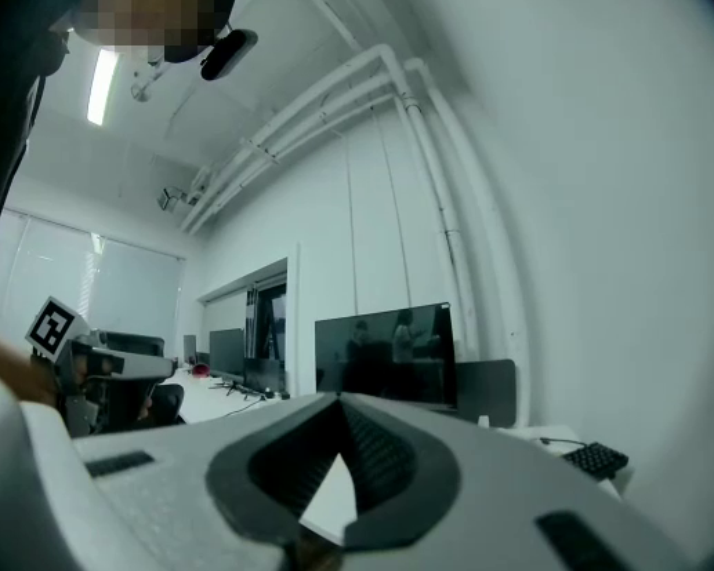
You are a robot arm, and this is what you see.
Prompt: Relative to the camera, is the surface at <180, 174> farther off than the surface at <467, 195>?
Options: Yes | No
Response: Yes

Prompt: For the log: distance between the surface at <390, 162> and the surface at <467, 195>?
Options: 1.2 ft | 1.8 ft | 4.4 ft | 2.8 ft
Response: 1.8 ft

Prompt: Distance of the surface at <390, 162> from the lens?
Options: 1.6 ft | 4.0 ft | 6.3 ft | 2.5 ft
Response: 4.0 ft

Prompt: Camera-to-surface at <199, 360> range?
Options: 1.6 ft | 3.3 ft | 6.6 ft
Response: 6.6 ft

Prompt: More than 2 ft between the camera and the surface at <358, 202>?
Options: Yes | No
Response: Yes

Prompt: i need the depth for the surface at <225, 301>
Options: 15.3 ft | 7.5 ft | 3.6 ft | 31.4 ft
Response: 7.5 ft

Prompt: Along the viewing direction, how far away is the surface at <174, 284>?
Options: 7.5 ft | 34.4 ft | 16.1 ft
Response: 7.5 ft

